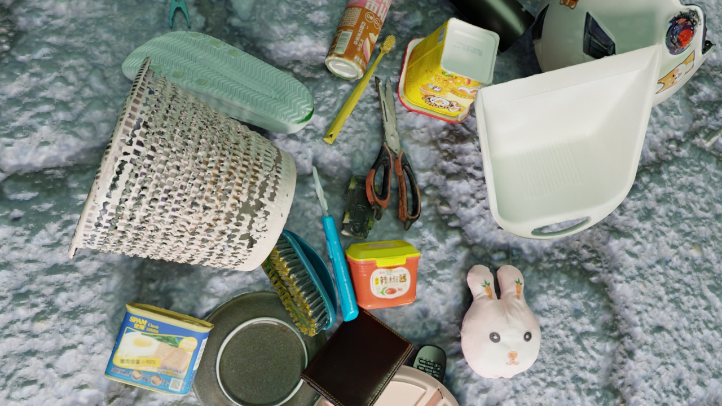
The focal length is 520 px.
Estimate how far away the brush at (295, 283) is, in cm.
66.8
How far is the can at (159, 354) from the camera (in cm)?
61.0
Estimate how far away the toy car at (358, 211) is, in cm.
70.9
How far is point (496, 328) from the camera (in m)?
0.71
